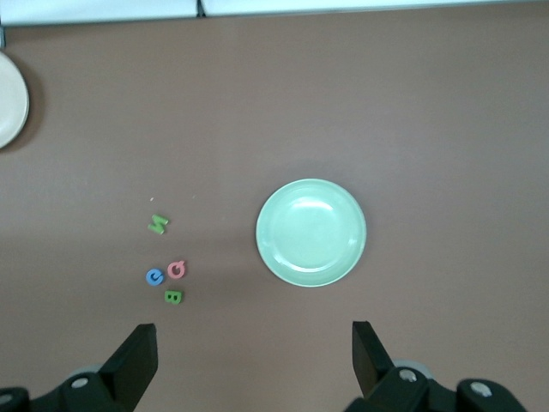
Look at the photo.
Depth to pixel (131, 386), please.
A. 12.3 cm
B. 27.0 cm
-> A.
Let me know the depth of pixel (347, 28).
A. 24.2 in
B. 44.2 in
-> A.
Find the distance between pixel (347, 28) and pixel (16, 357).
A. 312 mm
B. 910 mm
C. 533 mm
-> B.
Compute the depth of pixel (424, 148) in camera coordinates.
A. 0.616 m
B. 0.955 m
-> A.
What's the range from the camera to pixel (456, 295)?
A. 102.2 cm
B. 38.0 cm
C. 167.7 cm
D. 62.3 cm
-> D.
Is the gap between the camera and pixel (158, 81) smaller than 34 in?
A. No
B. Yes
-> B.
